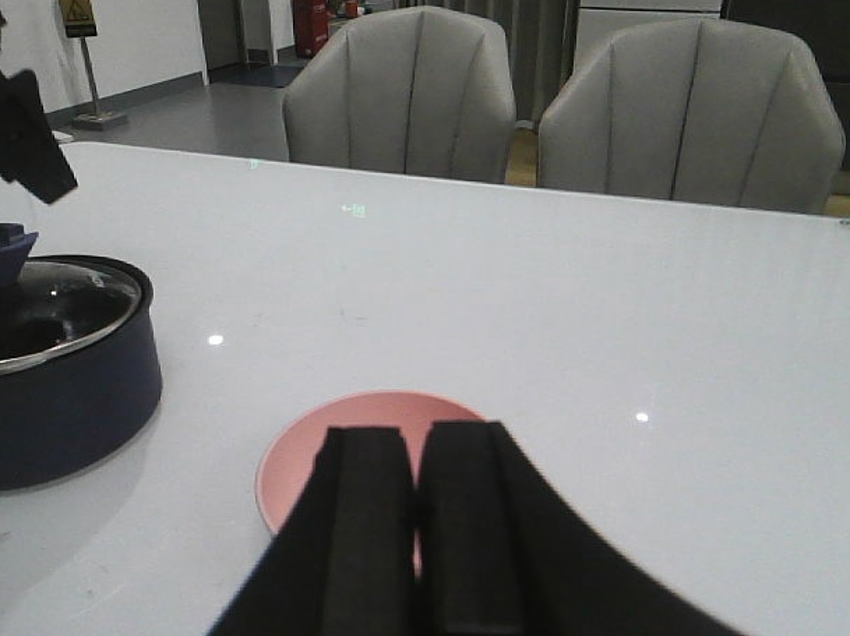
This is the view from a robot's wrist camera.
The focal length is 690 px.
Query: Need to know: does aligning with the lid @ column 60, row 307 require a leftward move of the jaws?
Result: Yes
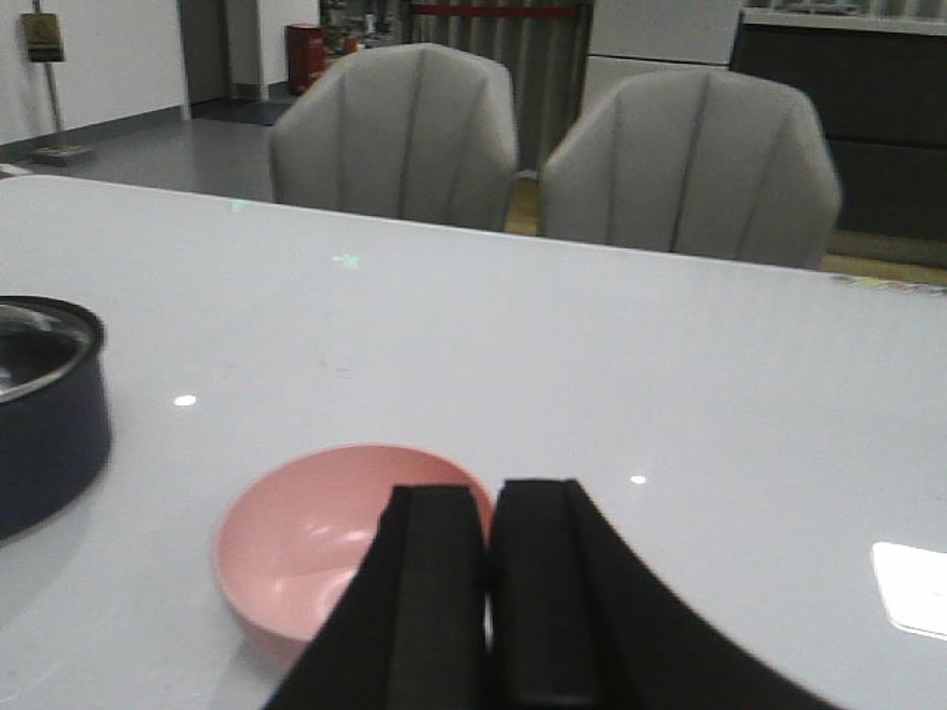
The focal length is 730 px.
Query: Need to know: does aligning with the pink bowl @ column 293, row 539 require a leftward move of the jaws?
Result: Yes
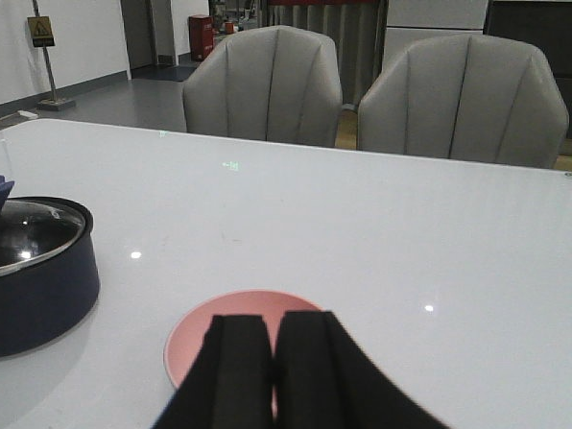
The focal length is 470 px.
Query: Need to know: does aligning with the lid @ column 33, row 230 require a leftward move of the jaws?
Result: Yes
